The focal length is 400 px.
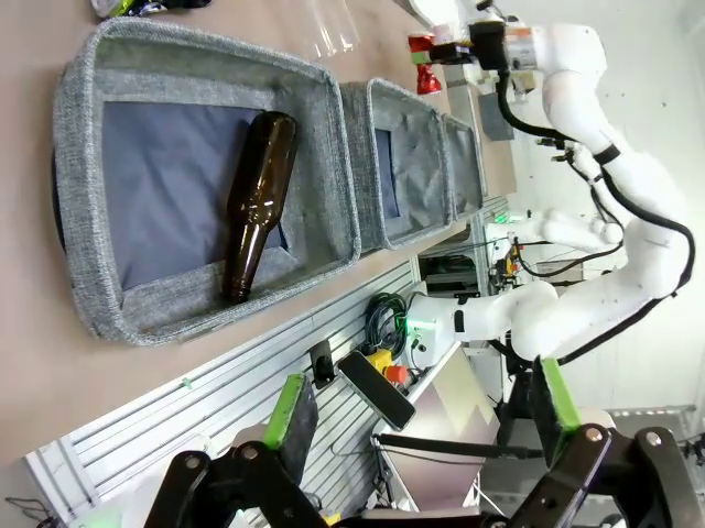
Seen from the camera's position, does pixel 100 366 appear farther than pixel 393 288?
No

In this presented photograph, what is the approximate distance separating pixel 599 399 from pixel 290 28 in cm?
422.6

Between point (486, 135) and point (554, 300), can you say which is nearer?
point (554, 300)

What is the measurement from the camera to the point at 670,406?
2.94 metres

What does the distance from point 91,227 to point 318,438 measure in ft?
2.08

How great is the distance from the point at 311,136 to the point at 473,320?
0.68 m

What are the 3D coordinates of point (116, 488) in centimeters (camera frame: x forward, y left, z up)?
(37.2, 28.7, -26.6)

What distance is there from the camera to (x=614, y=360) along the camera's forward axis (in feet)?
10.37

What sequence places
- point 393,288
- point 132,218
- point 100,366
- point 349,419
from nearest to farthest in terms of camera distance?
point 100,366
point 132,218
point 349,419
point 393,288

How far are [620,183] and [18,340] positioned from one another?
0.80 meters

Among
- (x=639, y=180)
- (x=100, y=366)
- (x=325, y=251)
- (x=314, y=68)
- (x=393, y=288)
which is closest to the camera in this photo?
(x=100, y=366)

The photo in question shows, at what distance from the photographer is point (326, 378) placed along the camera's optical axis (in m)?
0.75

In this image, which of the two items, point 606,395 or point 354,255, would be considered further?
point 606,395

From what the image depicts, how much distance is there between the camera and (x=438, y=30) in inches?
31.07

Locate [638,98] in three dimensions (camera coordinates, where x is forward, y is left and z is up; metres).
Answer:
(2.405, -2.287, 1.378)

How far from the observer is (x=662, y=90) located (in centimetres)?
225.6

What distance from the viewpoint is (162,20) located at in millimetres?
307

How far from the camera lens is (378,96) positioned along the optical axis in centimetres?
55.1

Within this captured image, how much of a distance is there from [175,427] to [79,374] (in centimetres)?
25.5

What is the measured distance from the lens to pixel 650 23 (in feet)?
6.91

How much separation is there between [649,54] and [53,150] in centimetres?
367.7

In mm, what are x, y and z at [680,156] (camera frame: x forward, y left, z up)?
(2306, -2594, 899)

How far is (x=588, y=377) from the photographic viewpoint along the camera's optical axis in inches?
131.88
